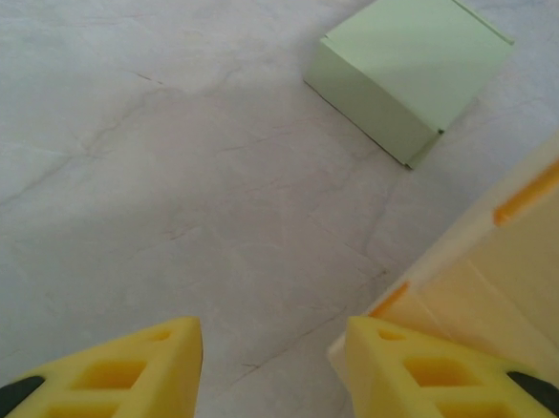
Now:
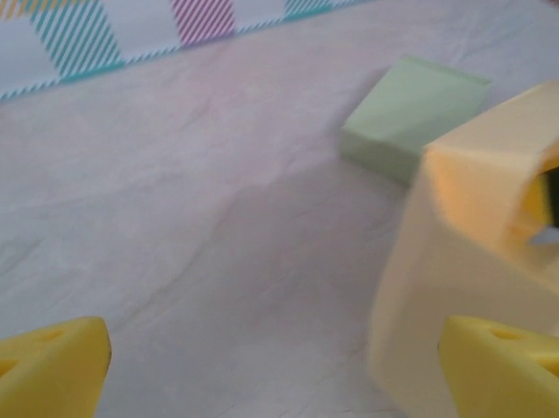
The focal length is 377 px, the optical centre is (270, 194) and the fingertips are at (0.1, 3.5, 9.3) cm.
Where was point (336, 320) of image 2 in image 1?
[242, 314]
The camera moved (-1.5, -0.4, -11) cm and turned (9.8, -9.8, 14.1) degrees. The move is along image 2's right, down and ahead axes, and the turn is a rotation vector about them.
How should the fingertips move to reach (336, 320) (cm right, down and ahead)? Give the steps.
Same point in image 1: (242, 314)
Lens distortion: small
Corrected for the turn = (242, 314) rotated by (-9.8, 9.8, -14.1) degrees = (348, 386)
Parallax in y = 386 - 320 = 66 px
Pixels from centre = 386 - 194 = 192 px
Depth = (focal length · move down - pixels from centre · move ahead) / parallax = (377 · (-0.4) - 192 · (-11)) / 66 = (-150.8 - (-2112)) / 66 = 1961.2 / 66 = 29.7 cm
Right of the camera = (x - centre x) · depth / focal length = (336 - 270) · 29.7 / 377 = 5.2 cm
Down from the camera = (y - centre y) · depth / focal length = (320 - 194) · 29.7 / 377 = 9.9 cm
From the fingertips = (right, down, depth) - fingertips = (5.2, 9.9, 29.7) - (0.1, 3.5, 9.3) = (5.1, 6.4, 20.4) cm
If I closed now, would that point be between the fingertips? no
